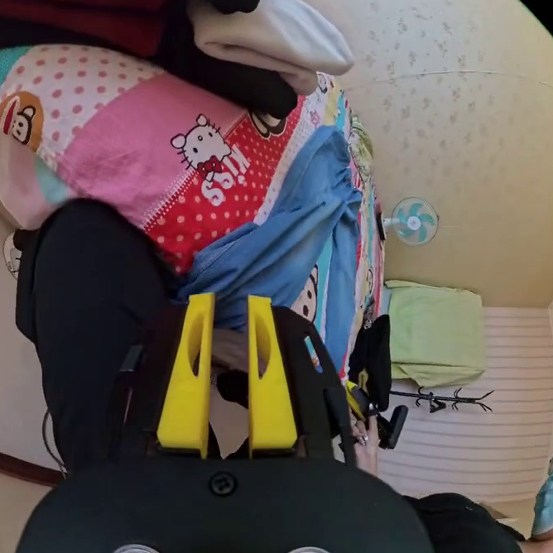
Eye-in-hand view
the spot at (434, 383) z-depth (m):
1.89
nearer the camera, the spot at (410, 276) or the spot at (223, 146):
spot at (223, 146)
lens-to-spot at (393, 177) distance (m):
1.58
